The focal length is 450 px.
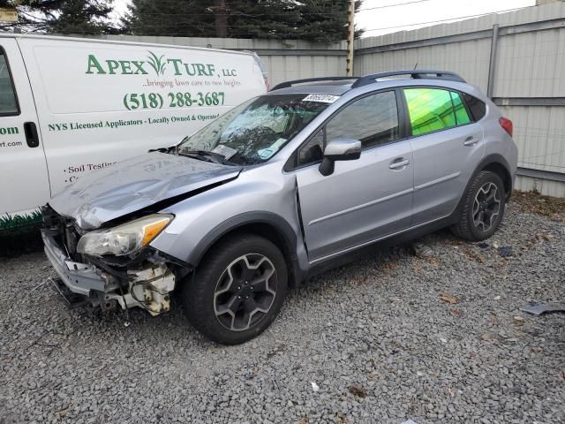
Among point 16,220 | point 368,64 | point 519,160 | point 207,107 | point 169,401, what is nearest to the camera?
point 169,401

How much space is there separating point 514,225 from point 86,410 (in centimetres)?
470

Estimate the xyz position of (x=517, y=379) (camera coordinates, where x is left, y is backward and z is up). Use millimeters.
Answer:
(-1386, -2635, -986)

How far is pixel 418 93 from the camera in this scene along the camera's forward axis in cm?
399

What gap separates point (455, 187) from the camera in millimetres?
4184

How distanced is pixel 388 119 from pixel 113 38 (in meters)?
5.91

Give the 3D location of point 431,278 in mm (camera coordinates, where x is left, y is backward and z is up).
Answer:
(-1315, -3953, -589)

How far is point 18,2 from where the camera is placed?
12047 mm

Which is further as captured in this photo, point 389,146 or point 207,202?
point 389,146

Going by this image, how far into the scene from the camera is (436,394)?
2.54 meters

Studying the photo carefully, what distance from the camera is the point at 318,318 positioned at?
335 cm

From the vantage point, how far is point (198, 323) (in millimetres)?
2818

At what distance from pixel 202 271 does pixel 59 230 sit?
1.25 metres

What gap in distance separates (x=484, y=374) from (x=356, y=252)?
1.27 m

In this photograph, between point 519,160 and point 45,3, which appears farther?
point 45,3

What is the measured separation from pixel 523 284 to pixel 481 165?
1.20 m

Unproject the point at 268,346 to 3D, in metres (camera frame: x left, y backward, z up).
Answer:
(0.09, -3.02, -0.91)

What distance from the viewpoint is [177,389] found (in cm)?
262

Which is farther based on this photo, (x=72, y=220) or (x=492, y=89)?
(x=492, y=89)

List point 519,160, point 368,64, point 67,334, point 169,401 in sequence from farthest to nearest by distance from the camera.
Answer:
point 368,64
point 519,160
point 67,334
point 169,401

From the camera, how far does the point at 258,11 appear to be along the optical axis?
12.1 m

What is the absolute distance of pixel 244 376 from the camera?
272 cm

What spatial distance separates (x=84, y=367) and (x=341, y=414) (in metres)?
1.62
